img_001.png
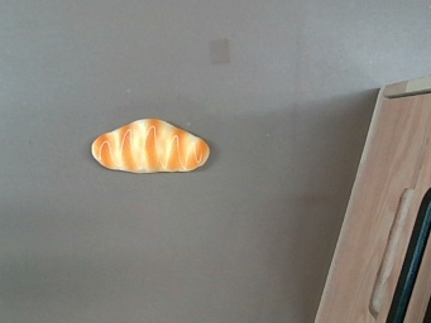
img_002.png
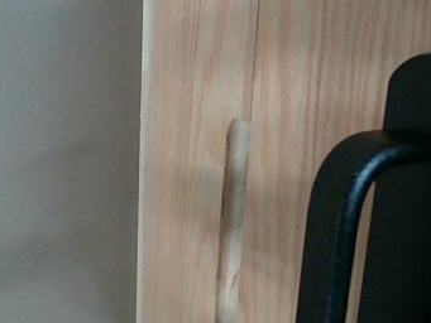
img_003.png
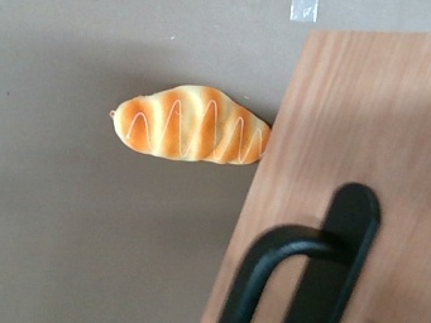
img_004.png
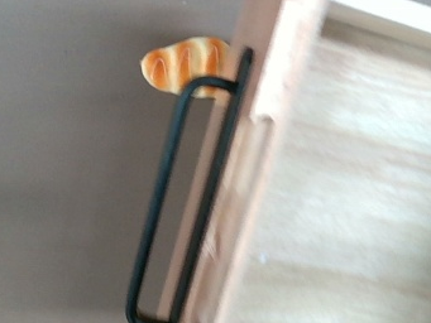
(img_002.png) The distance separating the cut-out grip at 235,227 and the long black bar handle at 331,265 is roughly 12.1 cm.
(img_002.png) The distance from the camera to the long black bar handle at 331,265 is 12.4 cm.
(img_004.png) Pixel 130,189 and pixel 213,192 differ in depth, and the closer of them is pixel 213,192.
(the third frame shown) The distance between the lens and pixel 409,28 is 45.1 cm.
